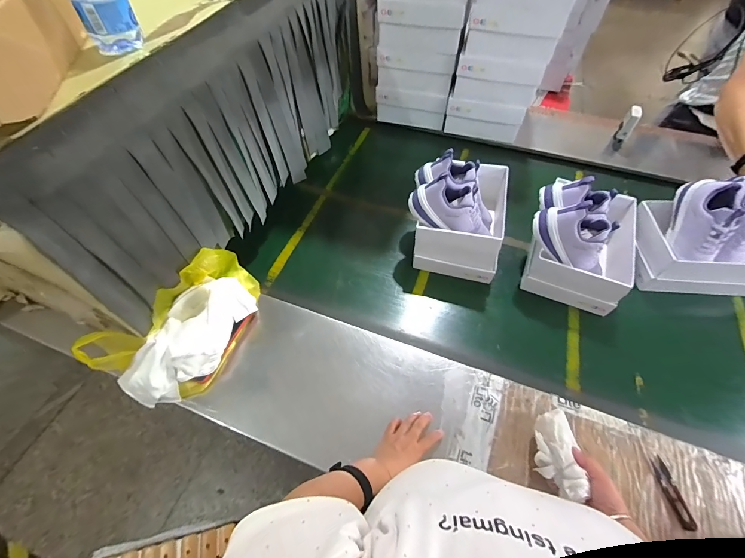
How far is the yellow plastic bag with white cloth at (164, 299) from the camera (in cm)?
65.2
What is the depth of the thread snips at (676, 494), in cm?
55.2
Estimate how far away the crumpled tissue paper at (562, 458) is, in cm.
54.8
